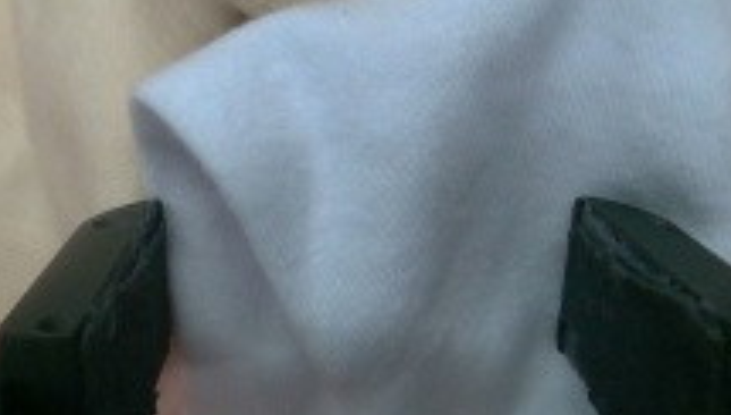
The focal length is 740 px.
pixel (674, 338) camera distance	7.0 centimetres
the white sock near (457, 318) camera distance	8.5 centimetres
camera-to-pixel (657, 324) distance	7.2 centimetres
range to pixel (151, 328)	8.2 centimetres
